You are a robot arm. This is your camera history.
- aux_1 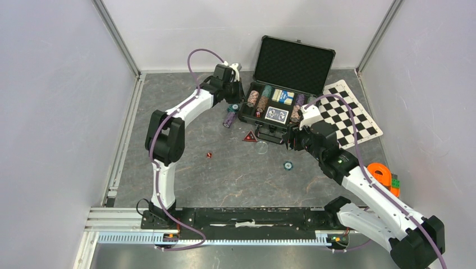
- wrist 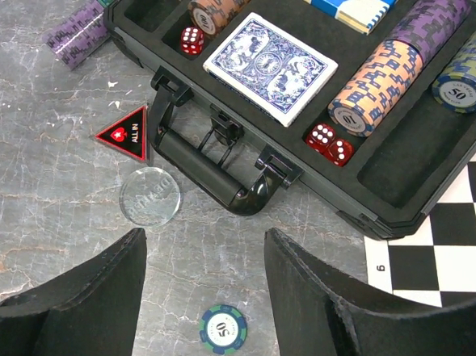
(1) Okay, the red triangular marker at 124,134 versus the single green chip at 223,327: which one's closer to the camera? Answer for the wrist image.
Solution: The nearer one is the single green chip.
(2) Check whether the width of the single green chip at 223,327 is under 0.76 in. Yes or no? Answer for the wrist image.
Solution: no
